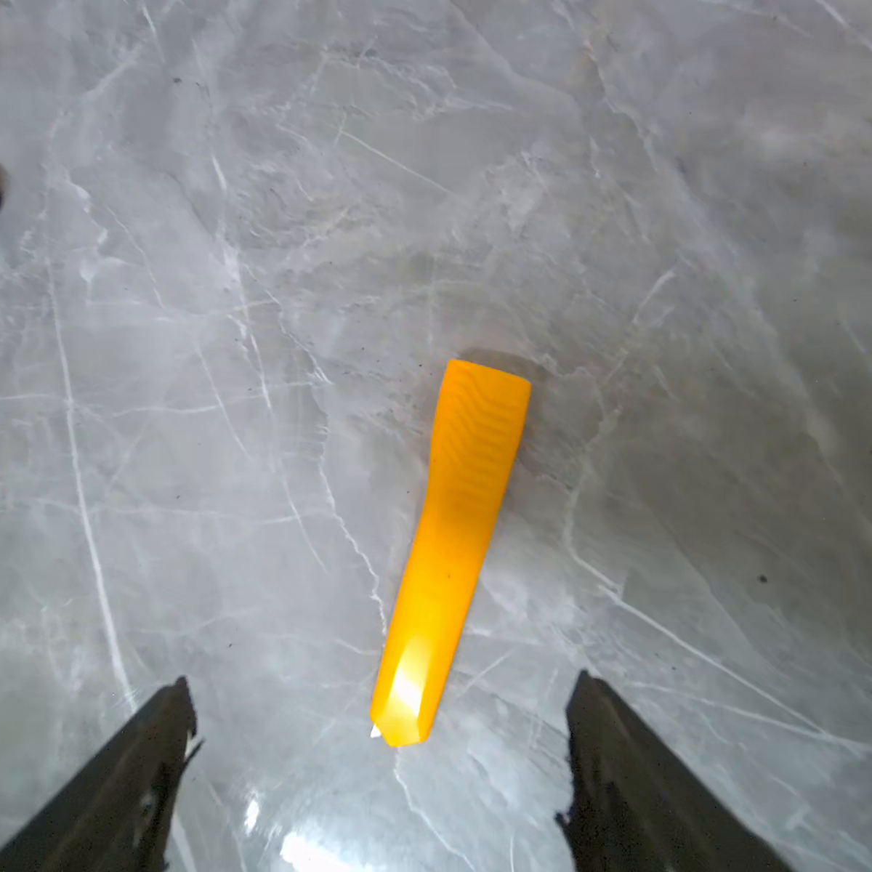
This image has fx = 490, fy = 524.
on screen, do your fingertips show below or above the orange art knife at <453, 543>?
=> The fingertips appear below the orange art knife at <453, 543> in the frame.
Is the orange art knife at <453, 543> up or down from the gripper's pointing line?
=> In the end effector's frame, pointing straight at the orange art knife at <453, 543> requires the gripper to move down.
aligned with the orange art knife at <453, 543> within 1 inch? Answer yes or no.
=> no
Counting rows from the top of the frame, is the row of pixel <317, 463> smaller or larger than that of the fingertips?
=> The row number is smaller for pixel <317, 463>.
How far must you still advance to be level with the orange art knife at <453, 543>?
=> Depth-wise, along the approach, the orange art knife at <453, 543> lies in front of the fingers by 8.7 centimetres.
